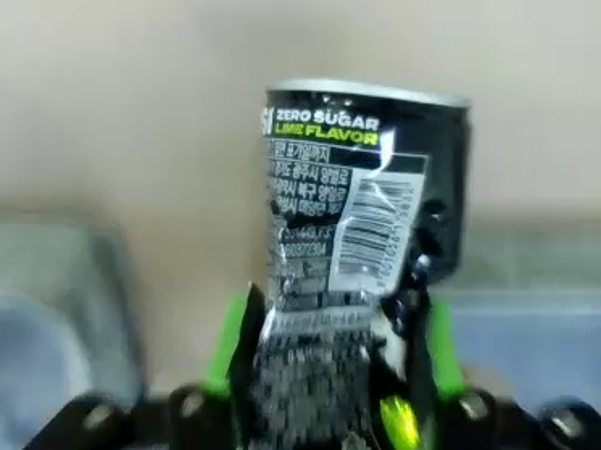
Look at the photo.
the black-and-white can at (355,194) z distance from camera = 4.8 in.
the surface at (306,242) camera distance = 5.0 in.
the surface at (576,104) observed depth = 10.4 in.
the surface at (103,34) distance from lens = 9.8 in.
3D dist the black-and-white can at (355,194) to the surface at (239,344) = 1.7 in.
